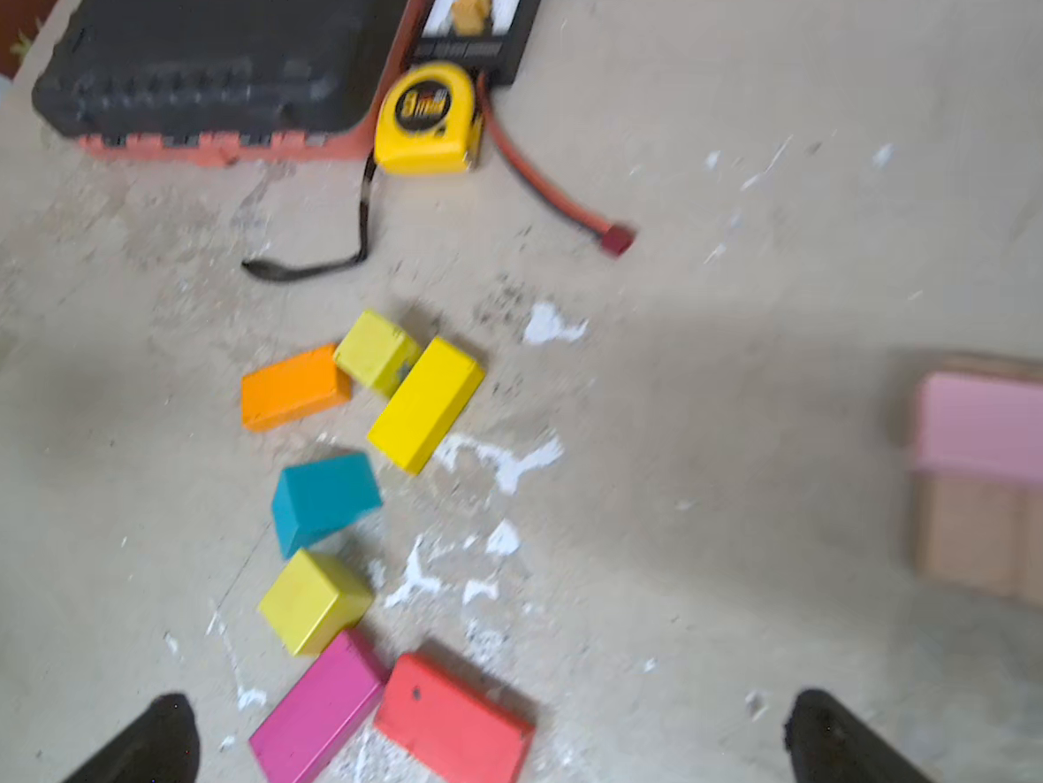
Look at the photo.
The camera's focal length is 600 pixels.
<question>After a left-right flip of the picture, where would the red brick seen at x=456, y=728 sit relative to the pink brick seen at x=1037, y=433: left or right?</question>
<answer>Right</answer>
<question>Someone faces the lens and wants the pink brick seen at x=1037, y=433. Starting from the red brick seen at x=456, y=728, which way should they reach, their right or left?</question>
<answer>Left</answer>
